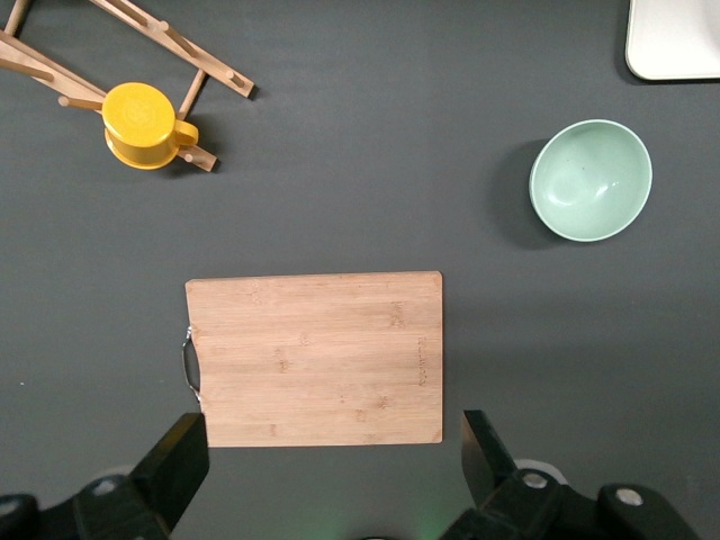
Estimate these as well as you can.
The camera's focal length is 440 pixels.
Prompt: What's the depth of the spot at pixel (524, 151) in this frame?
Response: 0.536 m

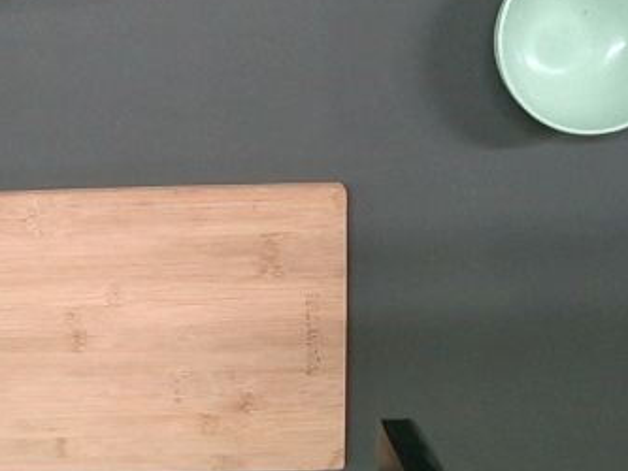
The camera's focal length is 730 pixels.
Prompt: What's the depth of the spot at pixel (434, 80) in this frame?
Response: 0.561 m

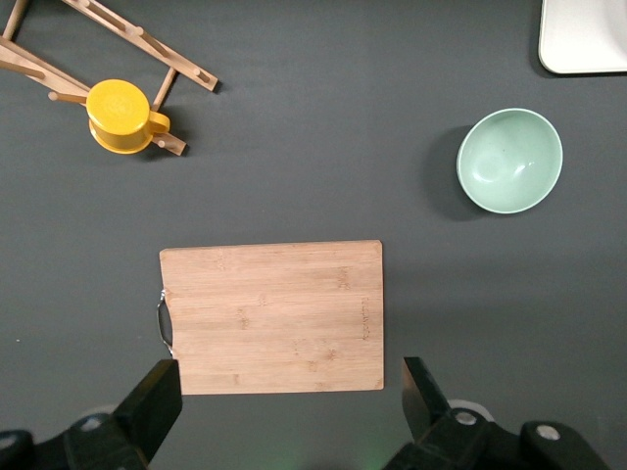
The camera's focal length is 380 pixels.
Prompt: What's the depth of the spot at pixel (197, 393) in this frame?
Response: 0.610 m

